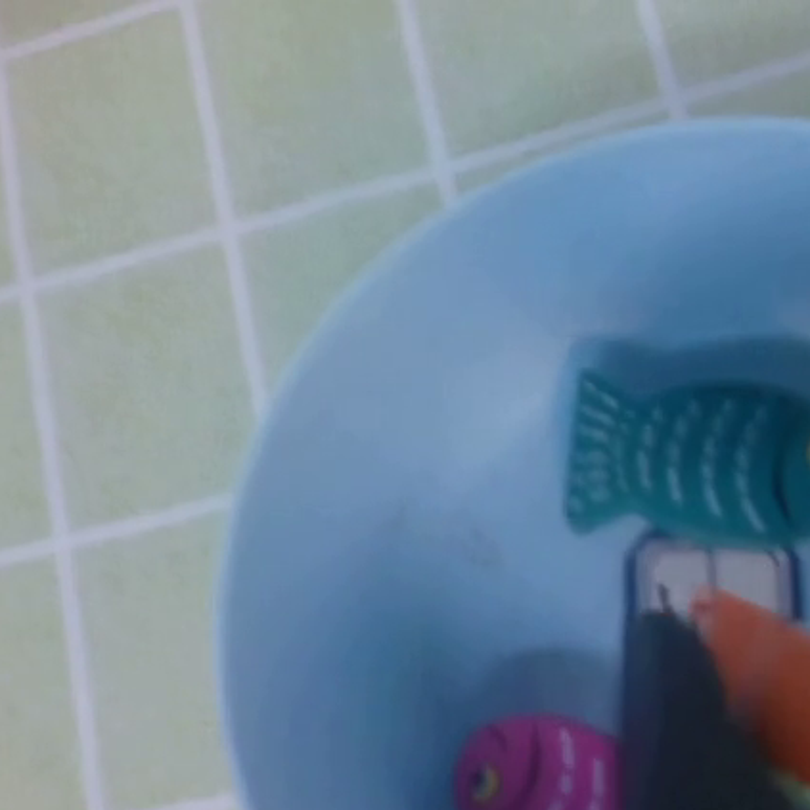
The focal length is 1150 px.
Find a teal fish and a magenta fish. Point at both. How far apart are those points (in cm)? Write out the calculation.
Teal fish: at (728, 464), depth ≈ 19.2 cm
Magenta fish: at (537, 776), depth ≈ 17.8 cm
Gap across the image ≈ 5.9 cm
Depth gap = 19.2 - 17.8 = 1.4 cm
Straight-line distance = sqrt(gap across the image^2 + depth gap^2) = sqrt(5.9^2 + 1.4^2) = 6.1 cm
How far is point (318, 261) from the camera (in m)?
0.227
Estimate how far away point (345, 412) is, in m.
0.184
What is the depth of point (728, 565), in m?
0.191
